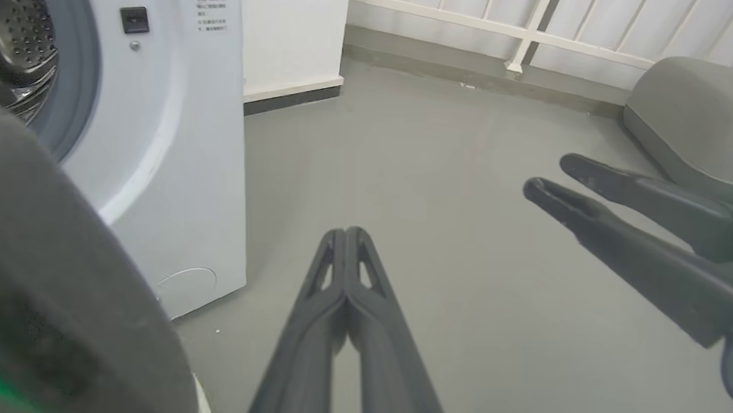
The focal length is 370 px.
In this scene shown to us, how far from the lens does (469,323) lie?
74.3 cm

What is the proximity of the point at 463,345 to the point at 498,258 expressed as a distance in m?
0.270

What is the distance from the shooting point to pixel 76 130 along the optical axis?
0.354 metres

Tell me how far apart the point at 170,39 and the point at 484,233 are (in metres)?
0.802

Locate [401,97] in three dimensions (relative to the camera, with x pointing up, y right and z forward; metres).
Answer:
(0.411, 0.130, 1.429)

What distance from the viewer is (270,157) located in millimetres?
1002

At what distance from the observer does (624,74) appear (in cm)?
175.0

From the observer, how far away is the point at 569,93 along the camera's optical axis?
1.668 m

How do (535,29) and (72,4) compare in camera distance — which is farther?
(535,29)

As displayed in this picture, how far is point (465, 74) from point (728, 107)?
0.917 meters

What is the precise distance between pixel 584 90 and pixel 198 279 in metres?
1.803

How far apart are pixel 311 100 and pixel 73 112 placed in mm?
972

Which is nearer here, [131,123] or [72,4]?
[72,4]

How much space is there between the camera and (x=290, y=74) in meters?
1.182

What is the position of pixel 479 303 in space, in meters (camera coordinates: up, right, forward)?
(-0.205, 0.237, 0.786)

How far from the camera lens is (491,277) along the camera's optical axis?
0.844 m

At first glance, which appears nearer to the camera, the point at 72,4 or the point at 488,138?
the point at 72,4

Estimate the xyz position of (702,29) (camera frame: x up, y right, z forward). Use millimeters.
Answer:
(752, 1423, 1548)

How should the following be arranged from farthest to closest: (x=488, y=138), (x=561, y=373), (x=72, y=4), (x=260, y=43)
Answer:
(x=488, y=138) > (x=260, y=43) > (x=561, y=373) > (x=72, y=4)

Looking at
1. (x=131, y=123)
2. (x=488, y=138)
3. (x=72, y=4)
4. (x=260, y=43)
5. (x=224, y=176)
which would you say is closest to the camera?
(x=72, y=4)

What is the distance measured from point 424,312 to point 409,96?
952mm

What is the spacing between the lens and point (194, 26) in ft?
1.148

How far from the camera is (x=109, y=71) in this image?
34.4 centimetres
